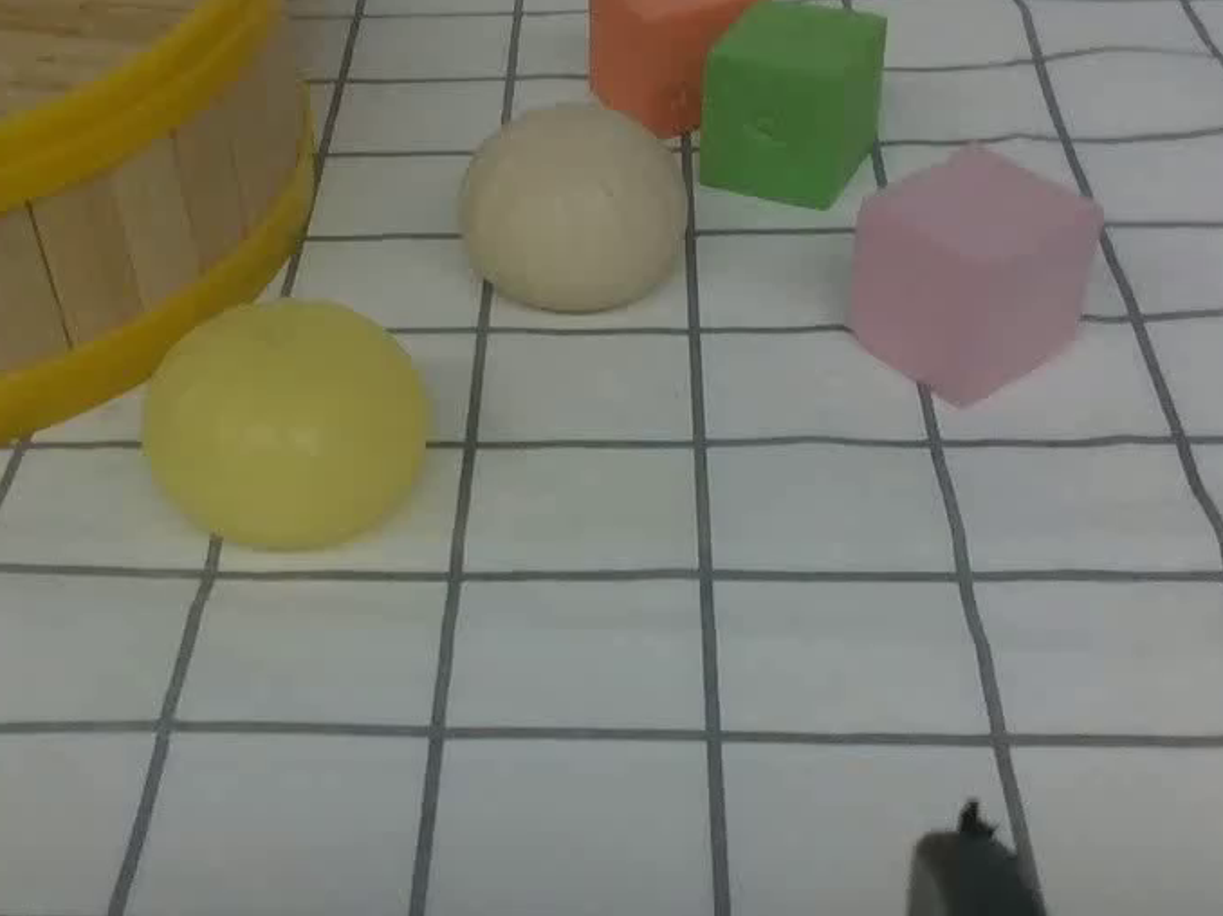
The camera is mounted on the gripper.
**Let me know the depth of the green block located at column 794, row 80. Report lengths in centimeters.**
The camera is 38.0 centimeters from the green block located at column 794, row 80.

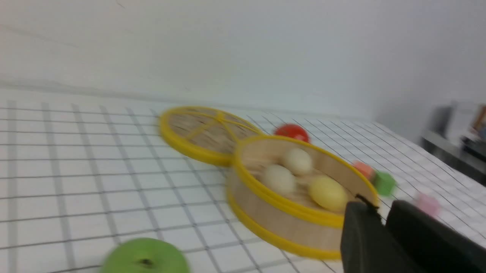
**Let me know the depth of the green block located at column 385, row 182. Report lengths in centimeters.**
The camera is 63.4 centimeters from the green block located at column 385, row 182.

